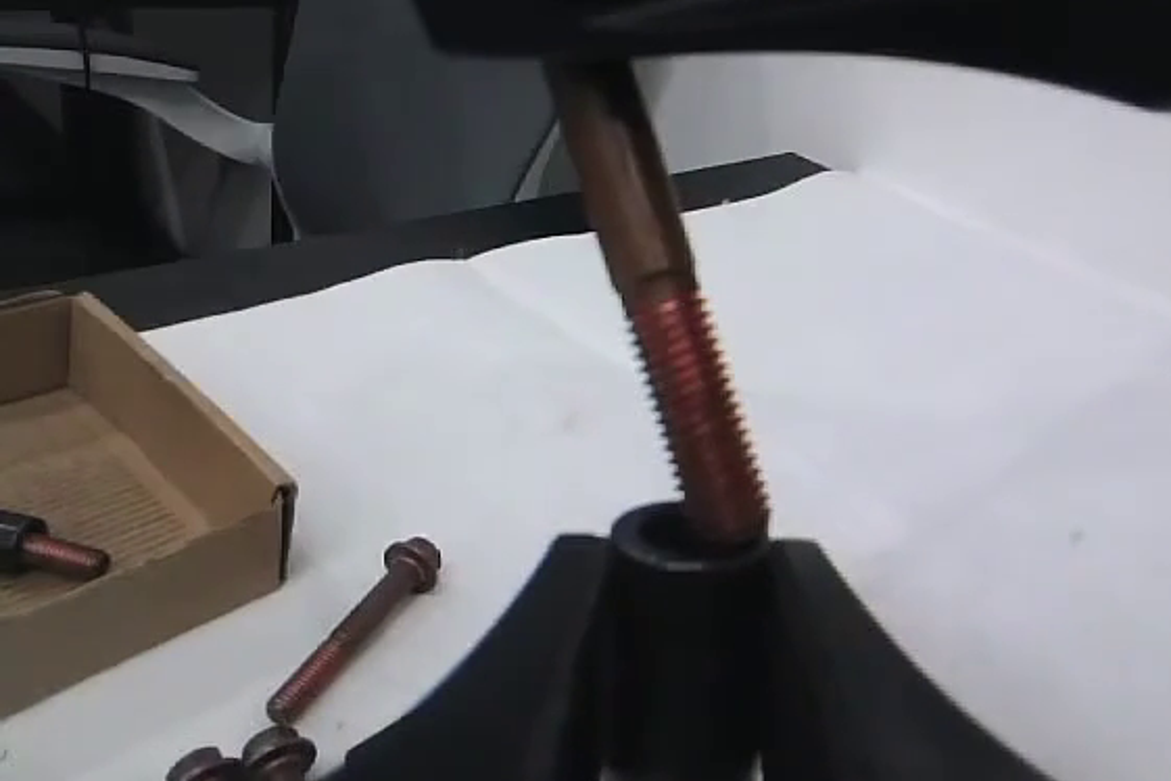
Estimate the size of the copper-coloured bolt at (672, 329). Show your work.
True size ≈ 5.2 cm
Endpoints: (585, 64), (743, 544)
Size in the image = √((743 - 585)² + (544 - 64)²) = 505 px
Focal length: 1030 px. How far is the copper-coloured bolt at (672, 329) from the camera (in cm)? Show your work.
Depth = focal length × true size / size in the image = 1030 × 5.2 / 505 = 10.6 cm
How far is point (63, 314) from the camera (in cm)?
40.3
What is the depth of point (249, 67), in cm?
129.2
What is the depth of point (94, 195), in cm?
201.6
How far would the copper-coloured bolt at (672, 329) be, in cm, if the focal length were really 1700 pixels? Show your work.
Depth = focal length × true size / size in the image = 1700 × 5.2 / 505 = 17.5 cm
